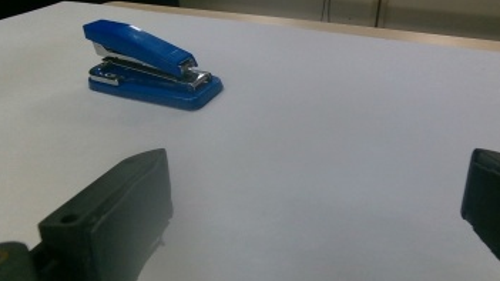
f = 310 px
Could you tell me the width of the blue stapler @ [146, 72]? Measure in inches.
2.2 inches
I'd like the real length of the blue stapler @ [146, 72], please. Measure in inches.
4.6 inches
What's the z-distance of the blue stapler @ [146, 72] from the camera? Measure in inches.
11.1 inches
